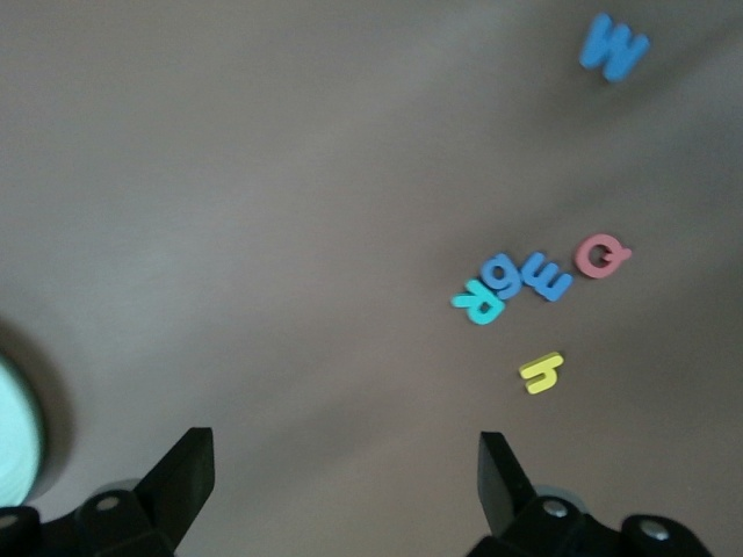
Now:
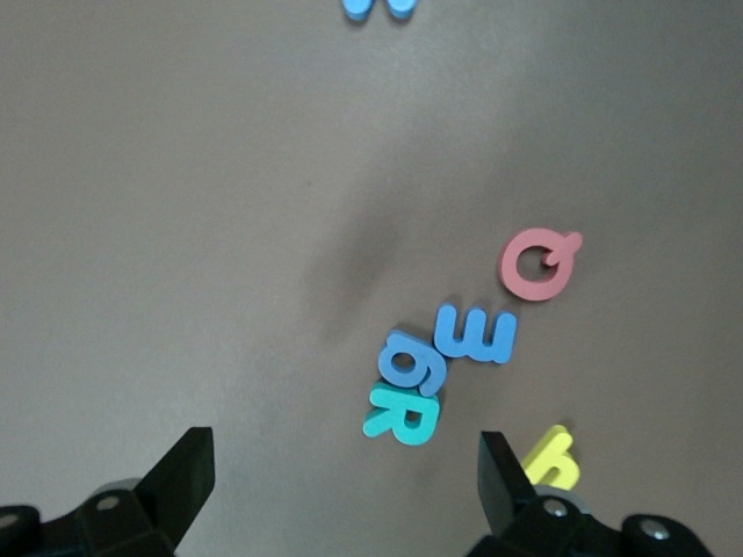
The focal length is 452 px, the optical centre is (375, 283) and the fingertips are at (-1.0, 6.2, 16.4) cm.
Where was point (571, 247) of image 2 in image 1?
[623, 256]
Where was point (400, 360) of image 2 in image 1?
[497, 271]
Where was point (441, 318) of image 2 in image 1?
[532, 259]
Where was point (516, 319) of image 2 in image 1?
[571, 280]
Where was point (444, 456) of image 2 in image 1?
[487, 338]
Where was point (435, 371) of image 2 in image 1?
[513, 287]
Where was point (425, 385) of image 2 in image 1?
[502, 292]
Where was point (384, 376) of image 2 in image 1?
[482, 275]
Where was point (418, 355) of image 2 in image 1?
[509, 273]
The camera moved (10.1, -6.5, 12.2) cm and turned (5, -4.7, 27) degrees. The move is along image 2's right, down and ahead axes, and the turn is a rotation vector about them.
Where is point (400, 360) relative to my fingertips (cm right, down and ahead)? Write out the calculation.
Same point in image 1: (497, 271)
Lens distortion: small
Corrected for the turn = (497, 271) rotated by (-5, 4.7, -27) degrees = (526, 245)
Shift in x = 526 - 400 = 126 px
Pixels from centre = 526 - 375 = 151 px
Depth = (focal length * move right - pixels from centre * move ahead) / shift = (452 * 10.1 - 151 * 12.2) / 126 = (4565.2 - 1842.2) / 126 = 2723 / 126 = 21.6 cm
Right of the camera = (x - centre x) * depth / focal length = (400 - 375) * 21.6 / 452 = 1.2 cm
Down from the camera = (y - centre y) * depth / focal length = (360 - 283) * 21.6 / 452 = 3.7 cm
Offset = (right, down, depth) - fingertips = (1.2, 3.7, 21.6) - (-1.0, 6.2, 16.4) = (2.2, -2.5, 5.2) cm
Would closing now pinch that exact spot? no
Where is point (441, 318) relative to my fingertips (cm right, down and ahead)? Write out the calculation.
Same point in image 1: (532, 259)
Lens distortion: small
Corrected for the turn = (532, 259) rotated by (-5, 4.7, -27) degrees = (552, 218)
Shift in x = 552 - 441 = 111 px
Pixels from centre = 552 - 375 = 177 px
Depth = (focal length * move right - pixels from centre * move ahead) / shift = (452 * 10.1 - 177 * 12.2) / 111 = (4565.2 - 2159.4) / 111 = 2405.8 / 111 = 21.7 cm
Right of the camera = (x - centre x) * depth / focal length = (441 - 375) * 21.7 / 452 = 3.2 cm
Down from the camera = (y - centre y) * depth / focal length = (318 - 283) * 21.7 / 452 = 1.7 cm
Offset = (right, down, depth) - fingertips = (3.2, 1.7, 21.7) - (-1.0, 6.2, 16.4) = (4.2, -4.5, 5.3) cm
Would closing now pinch that exact spot? no
